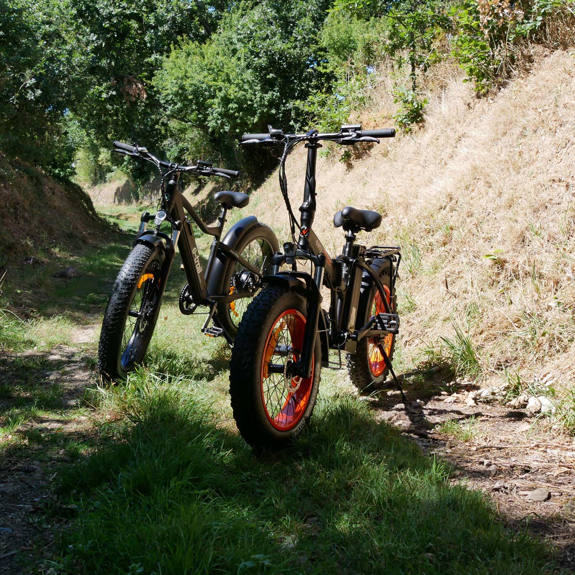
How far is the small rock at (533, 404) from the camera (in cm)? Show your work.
Edges: (533, 396), (533, 414)
Physical span ≈ 13.1 cm
Span in pixels = 414 - 396 = 18 px
Focal length ≈ 540 px
Distance = focal length · physical span / span in pixels = 540 · 13.1 / 18 = 393.0 cm
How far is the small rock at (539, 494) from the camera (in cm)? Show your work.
Edges: (525, 496), (550, 496)
Physical span ≈ 12.8 cm
Span in pixels = 550 - 525 = 25 px
Distance = focal length · physical span / span in pixels = 540 · 12.8 / 25 = 276.5 cm
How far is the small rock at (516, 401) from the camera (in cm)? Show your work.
Edges: (507, 406), (526, 395)
Physical span ≈ 16.3 cm
Span in pixels = √((526 - 507)² + (406 - 395)²) = 22 px
Distance = focal length · physical span / span in pixels = 540 · 16.3 / 22 = 400.1 cm
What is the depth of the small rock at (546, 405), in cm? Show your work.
Edges: (537, 396), (554, 412)
Physical span ≈ 16.1 cm
Span in pixels = √((554 - 537)² + (412 - 396)²) = 23 px
Distance = focal length · physical span / span in pixels = 540 · 16.1 / 23 = 378.0 cm
